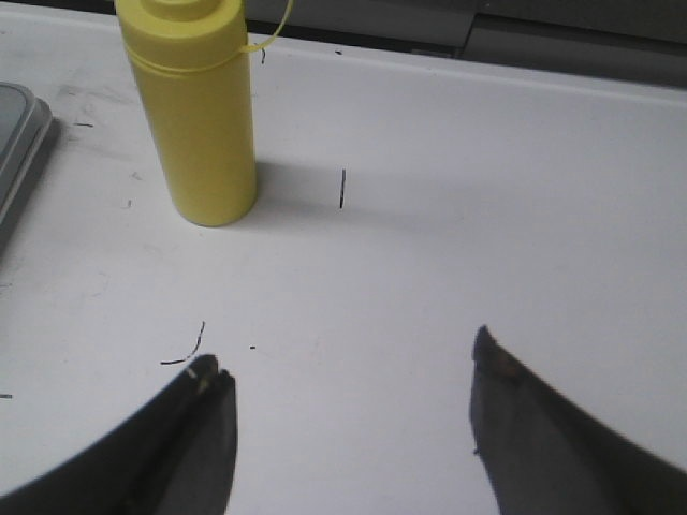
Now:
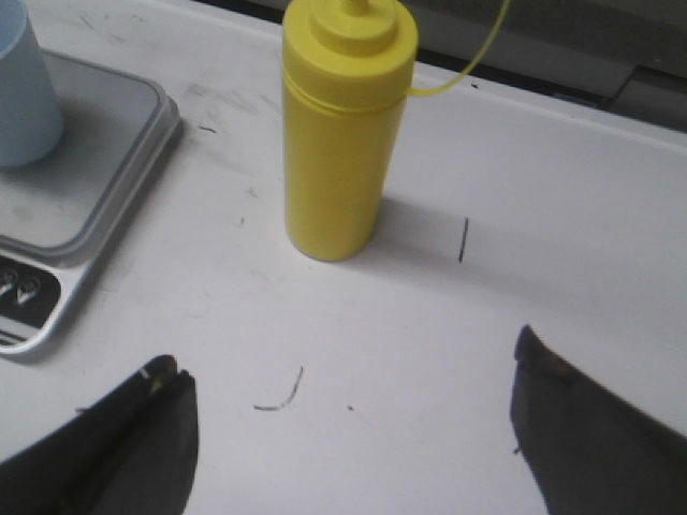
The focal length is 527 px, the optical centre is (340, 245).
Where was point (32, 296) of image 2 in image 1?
out of view
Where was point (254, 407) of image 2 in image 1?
[161, 363]
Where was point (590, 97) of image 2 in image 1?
[439, 50]
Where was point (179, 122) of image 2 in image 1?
[53, 121]
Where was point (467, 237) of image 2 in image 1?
[344, 187]
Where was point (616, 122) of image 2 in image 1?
[464, 70]
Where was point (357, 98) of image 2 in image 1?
[195, 57]
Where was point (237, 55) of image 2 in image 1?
[105, 52]
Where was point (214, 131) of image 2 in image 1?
[90, 125]
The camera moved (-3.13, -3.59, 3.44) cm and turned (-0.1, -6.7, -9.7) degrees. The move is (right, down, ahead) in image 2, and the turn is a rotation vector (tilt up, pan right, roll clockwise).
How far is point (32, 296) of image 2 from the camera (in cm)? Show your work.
In image 1: out of view, so can't triangulate
Depth ≈ 30.6 cm
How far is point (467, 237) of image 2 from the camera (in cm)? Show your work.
In image 1: (344, 187)
Lens distortion: small
Without the rotation = (344, 187) rotated by (0.1, 6.7, 9.7) degrees = (416, 192)
Shift in x = 416 − 467 = -51 px
Pixels from centre = 416 − 340 = 76 px
Depth = (focal length × move right − pixels from centre × move ahead) / shift = (527 × (-3.13) − 76 × 3.44) / (-51) = (-1649.51 − 261.44) / (-51) = -1910.95 / (-51) = 37.5 cm
